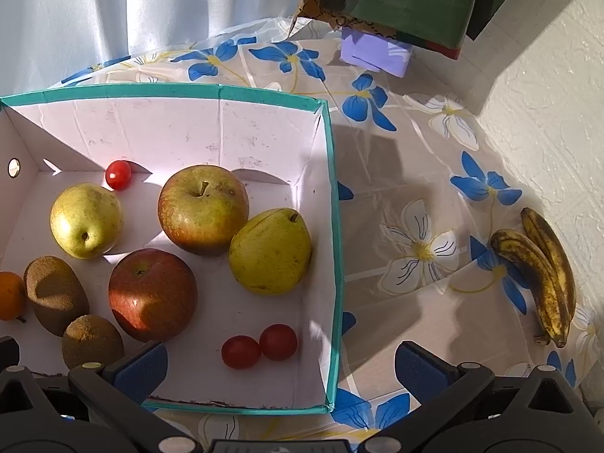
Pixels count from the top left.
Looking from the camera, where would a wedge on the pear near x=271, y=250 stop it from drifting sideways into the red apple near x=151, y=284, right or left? left
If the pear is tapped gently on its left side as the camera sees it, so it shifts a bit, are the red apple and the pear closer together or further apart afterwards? further apart
